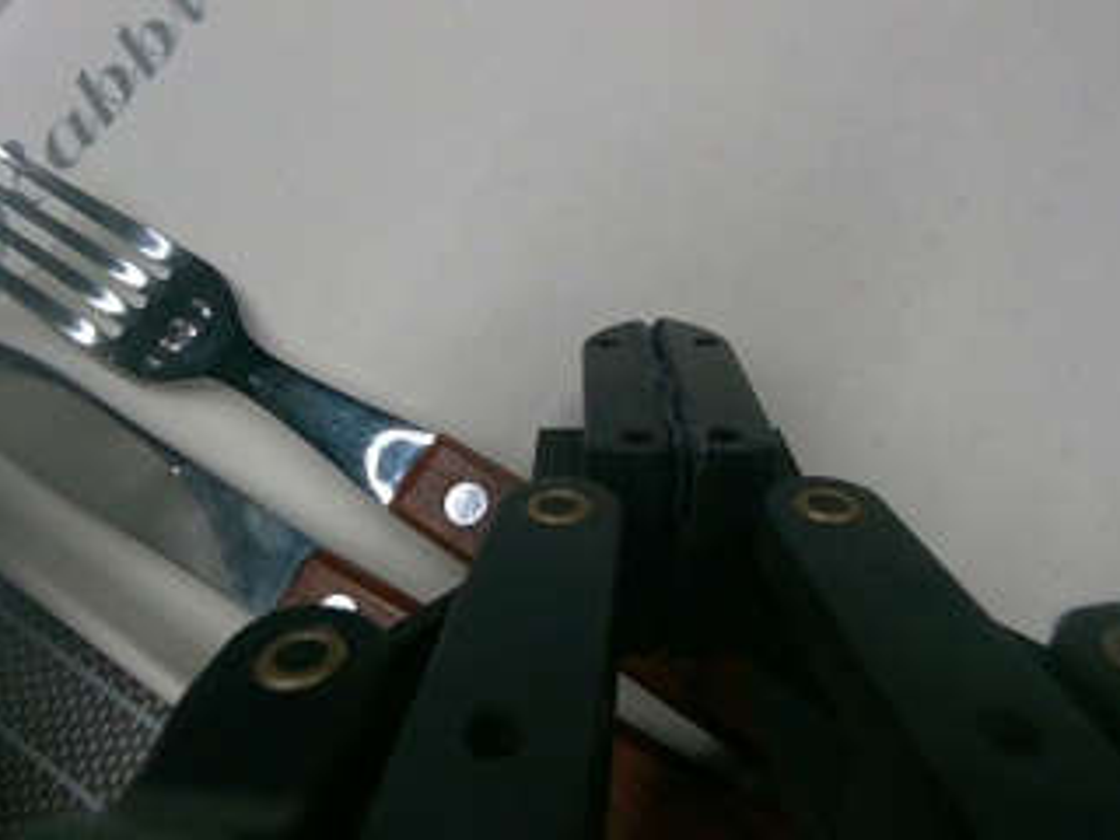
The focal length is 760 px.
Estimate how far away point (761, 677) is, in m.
0.08
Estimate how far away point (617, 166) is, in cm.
12.7
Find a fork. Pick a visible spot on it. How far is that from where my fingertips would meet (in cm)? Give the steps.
Where the fingertips would meet: at (667, 463), depth ≈ 11.2 cm
Fork: at (141, 309), depth ≈ 13.0 cm
Ahead = object depth − fingertip depth = 13.0 − 11.2 = 1.8 cm
Right of the fingertips ≈ -8.9 cm
Down from the fingertips ≈ -2.5 cm
Straight-line distance = √(ahead² + right² + down²) = √(1.8² + (-8.9)² + (-2.5)²) = 9.4 cm
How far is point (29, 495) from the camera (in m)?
0.12
